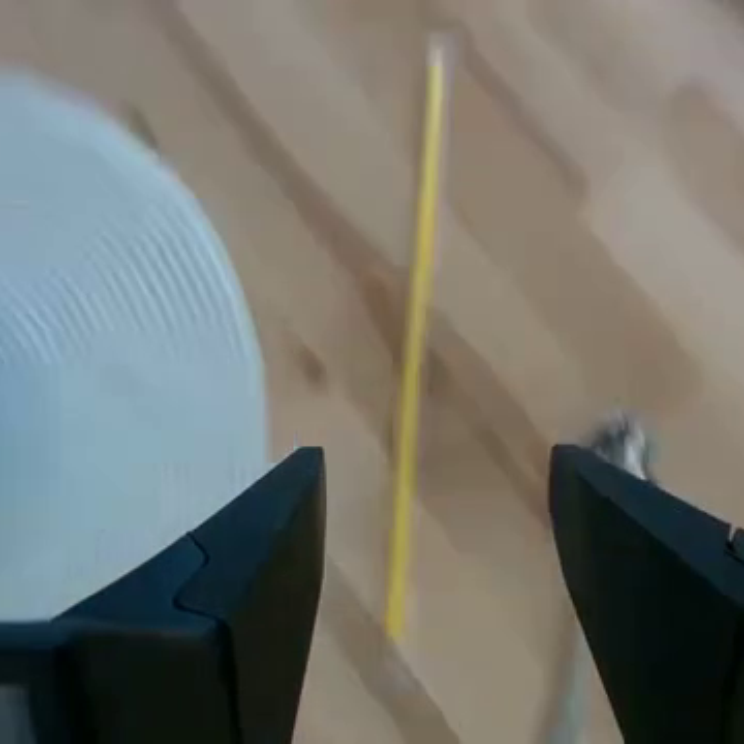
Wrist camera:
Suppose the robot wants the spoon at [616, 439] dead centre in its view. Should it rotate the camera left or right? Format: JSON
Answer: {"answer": "right"}
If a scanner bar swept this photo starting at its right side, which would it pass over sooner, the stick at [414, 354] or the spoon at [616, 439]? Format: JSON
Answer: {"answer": "the spoon"}
